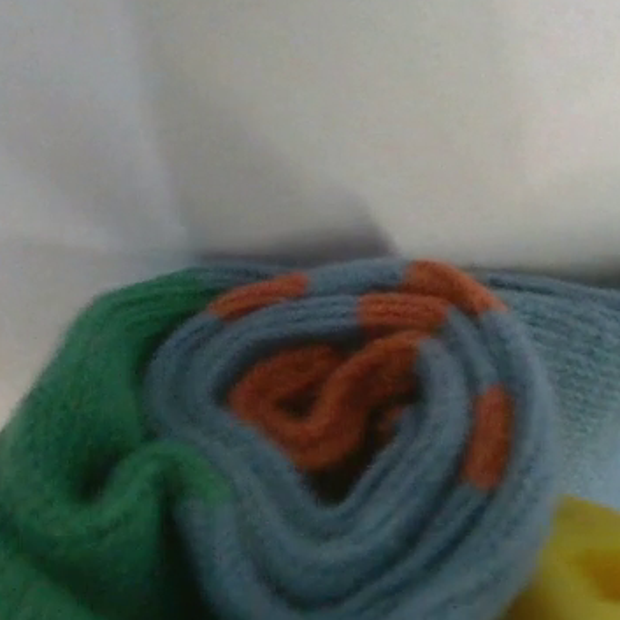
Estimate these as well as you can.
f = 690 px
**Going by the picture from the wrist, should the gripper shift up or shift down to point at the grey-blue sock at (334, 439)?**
up

